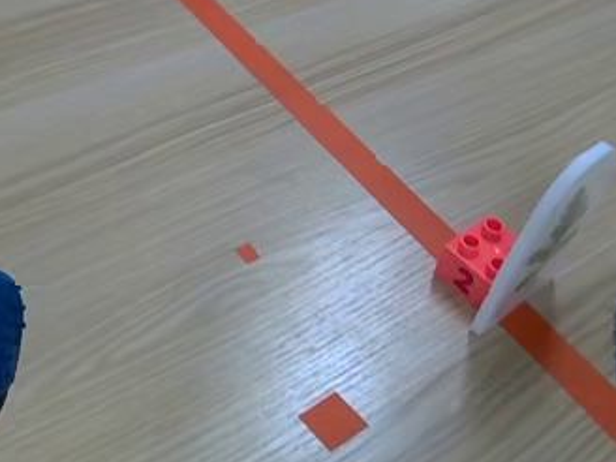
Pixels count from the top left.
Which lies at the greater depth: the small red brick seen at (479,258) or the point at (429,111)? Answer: point at (429,111)
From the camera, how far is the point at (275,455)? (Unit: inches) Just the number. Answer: 10.8
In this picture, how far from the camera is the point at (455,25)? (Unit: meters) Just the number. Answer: 0.476
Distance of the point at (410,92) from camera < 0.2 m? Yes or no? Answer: No.
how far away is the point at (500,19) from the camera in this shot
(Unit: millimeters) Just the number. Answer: 486
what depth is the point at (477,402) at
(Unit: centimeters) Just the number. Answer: 30.0
